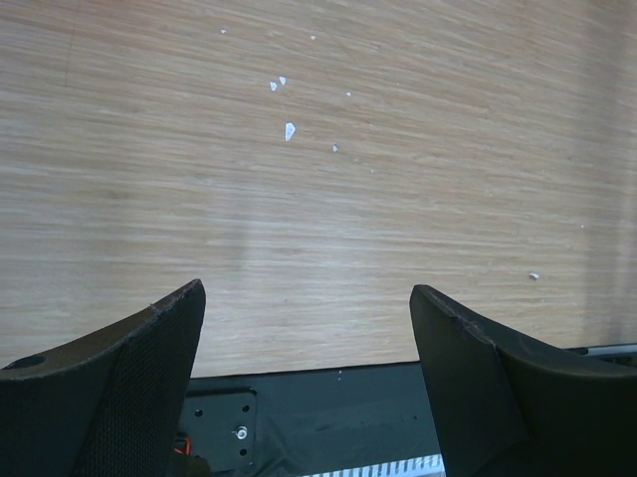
Tell me if the tool tip is pointed at the white scrap @ (291, 128) with no more than 4 cm of miss.
No.

Along the approach direction, how far must the gripper still advance to reach the white scrap @ (291, 128)? Answer in a sentence.
Only counting the approach direction, the white scrap @ (291, 128) is forward of the fingertip plane by 22.4 cm.

